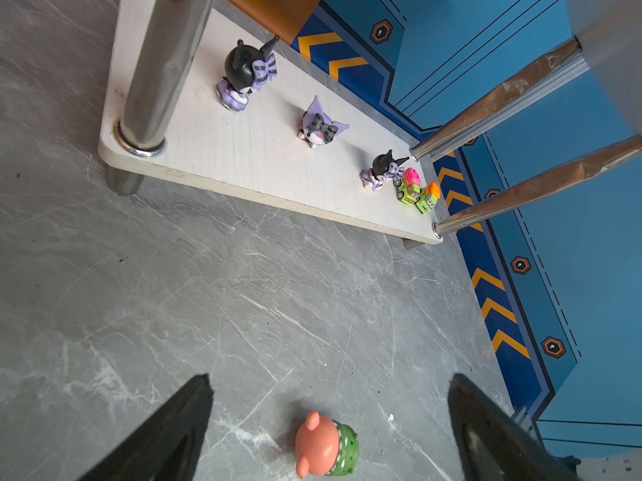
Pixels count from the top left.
the spot at pixel (174, 27)/the spot at pixel (445, 382) farther from lens - the spot at pixel (445, 382)
the spot at pixel (278, 429)/the spot at pixel (573, 416) farther from lens - the spot at pixel (573, 416)
the spot at pixel (397, 142)/the spot at pixel (341, 179) farther from lens - the spot at pixel (397, 142)
viewer distance to the spot at pixel (92, 345) - 19.1 centimeters
